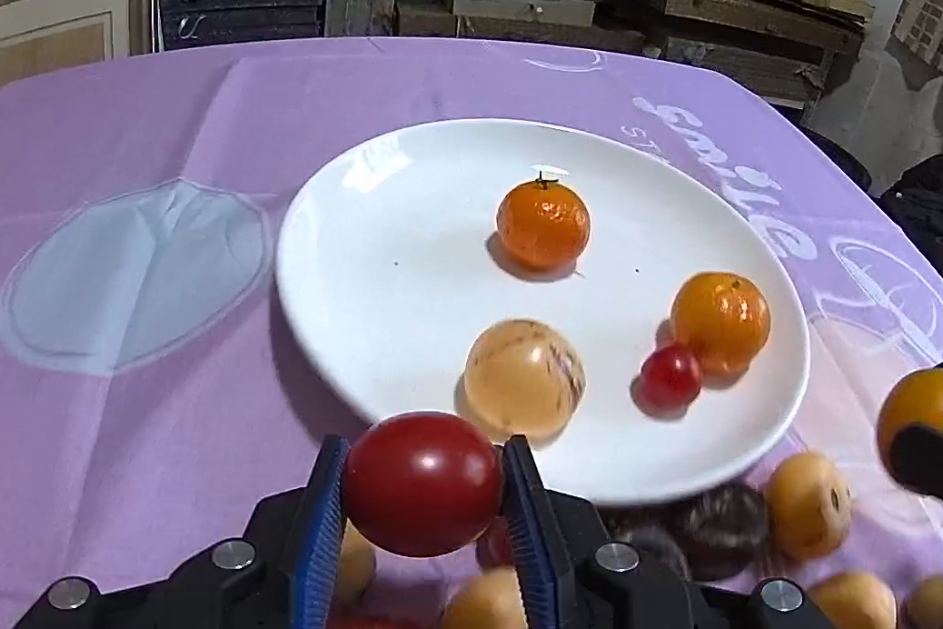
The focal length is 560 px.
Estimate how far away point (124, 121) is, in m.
0.408
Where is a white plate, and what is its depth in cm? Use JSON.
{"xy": [352, 235], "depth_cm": 28.3}
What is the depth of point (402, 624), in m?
0.137
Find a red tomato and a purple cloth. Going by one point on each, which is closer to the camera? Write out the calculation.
Red tomato: at (422, 483), depth ≈ 10.0 cm
Purple cloth: at (16, 490), depth ≈ 17.7 cm
Compare the depths: 10.0 < 17.7
Closer: red tomato
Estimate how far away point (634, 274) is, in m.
0.290
